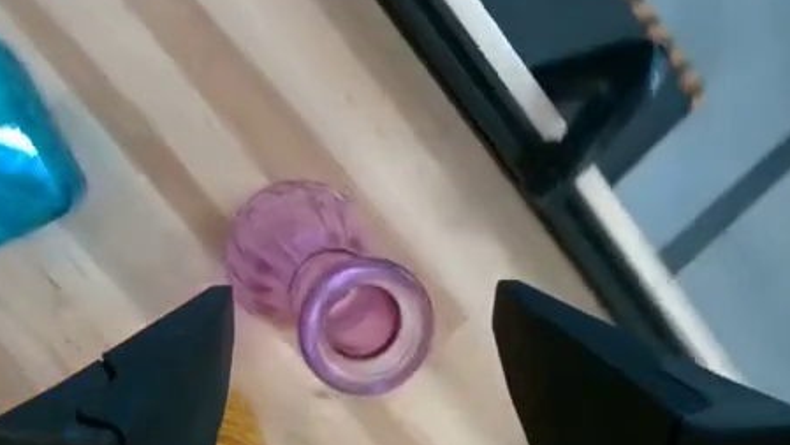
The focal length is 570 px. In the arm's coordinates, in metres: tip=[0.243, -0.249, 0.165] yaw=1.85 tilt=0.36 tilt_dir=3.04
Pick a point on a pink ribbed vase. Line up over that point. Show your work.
Pink ribbed vase: pixel (314, 296)
Where the gripper would land: (336, 278)
Error right in the image ≈ -0.005 m
Error up in the image ≈ -0.005 m
Image right, in the arm's axes = (cos(yaw), sin(yaw)) = (cos(1.85), sin(1.85)) = (-0.276, 0.961)
Image up, in the arm's axes = (-sin(yaw), cos(yaw)) = (-0.961, -0.276)
Move = error right × image right + error up × image up = -0.005 × (-0.276, 0.961) + (-0.005) × (-0.961, -0.276) = (0.006, -0.003) m
Target = tip + move = (0.243, -0.249) + (0.006, -0.003) = (0.249, -0.252) m
Distance to move = √(0.006² + (-0.003)²) = 0.007 m
Lined up before the move (within 0.02 m)? 0.007 < 0.02, so yes
